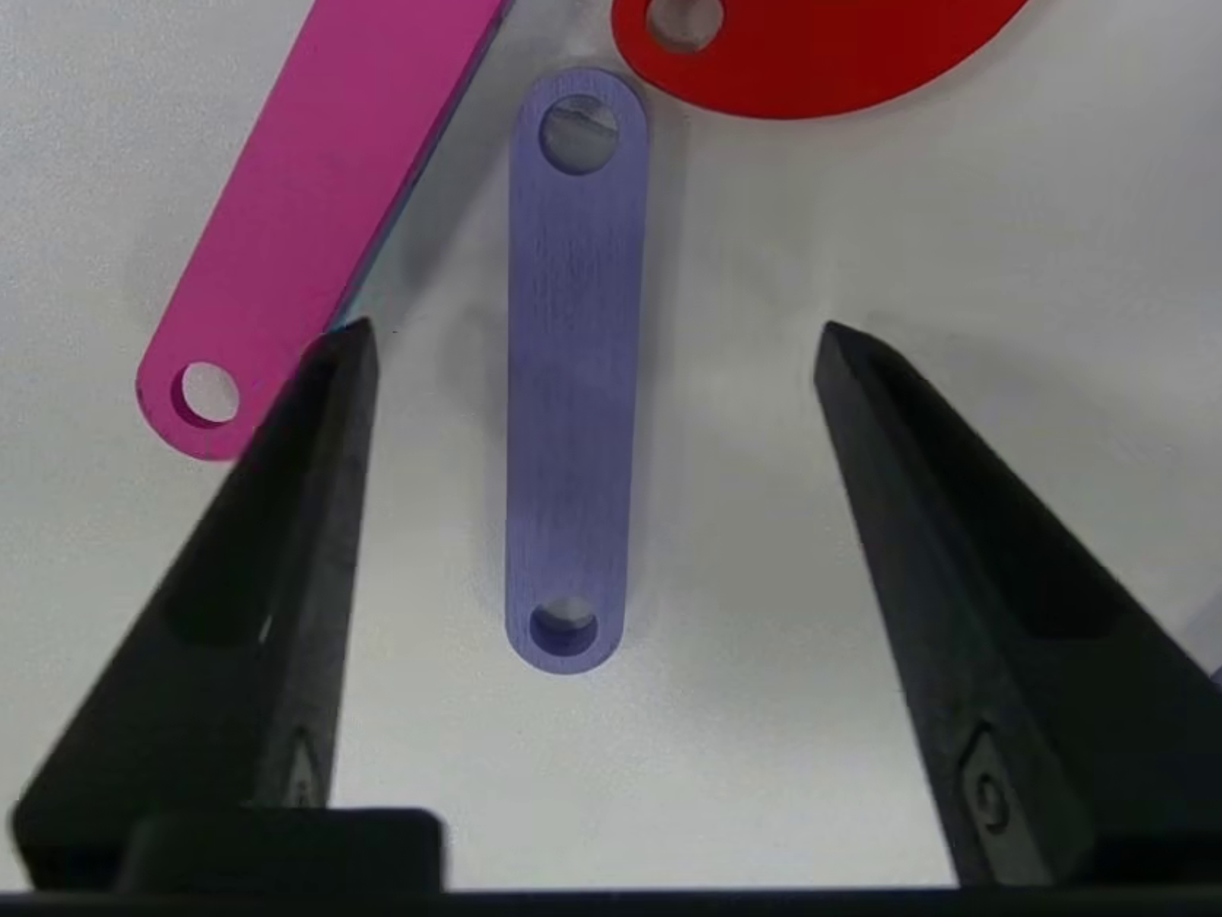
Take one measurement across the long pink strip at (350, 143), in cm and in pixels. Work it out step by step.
Real size ≈ 2.1 cm
Edges: (267, 98), (413, 177)
Apparent size = sqrt((413 - 267)^2 + (177 - 98)^2) = 166 px
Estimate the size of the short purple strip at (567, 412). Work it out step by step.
Real size ≈ 8.9 cm
Edges: (555, 673), (584, 67)
Apparent size = sqrt((584 - 555)^2 + (673 - 67)^2) = 607 px
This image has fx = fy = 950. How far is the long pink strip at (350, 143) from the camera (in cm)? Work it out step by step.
Depth = focal length * real size / apparent size = 950 * 2.1 / 166 = 12.0 cm
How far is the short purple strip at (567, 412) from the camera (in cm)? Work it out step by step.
Depth = focal length * real size / apparent size = 950 * 8.9 / 607 = 13.9 cm
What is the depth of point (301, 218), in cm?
12.3
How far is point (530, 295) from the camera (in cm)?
12.9
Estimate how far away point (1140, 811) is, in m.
0.066
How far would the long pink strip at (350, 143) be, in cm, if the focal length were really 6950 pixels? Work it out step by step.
Depth = focal length * real size / apparent size = 6950 * 2.1 / 166 = 87.9 cm
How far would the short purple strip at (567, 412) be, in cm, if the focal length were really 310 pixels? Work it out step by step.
Depth = focal length * real size / apparent size = 310 * 8.9 / 607 = 4.5 cm
